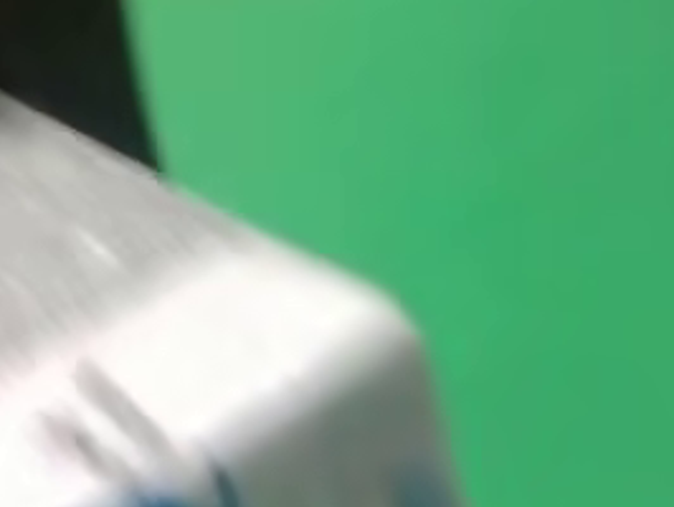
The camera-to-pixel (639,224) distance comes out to 49 centimeters.
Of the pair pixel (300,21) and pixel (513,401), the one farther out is pixel (300,21).
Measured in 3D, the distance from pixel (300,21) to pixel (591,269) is 14 centimeters.
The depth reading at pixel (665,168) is 49 centimeters.
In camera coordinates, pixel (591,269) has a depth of 48 centimeters.
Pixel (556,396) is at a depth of 47 centimeters.
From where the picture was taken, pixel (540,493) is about 46 centimeters away.
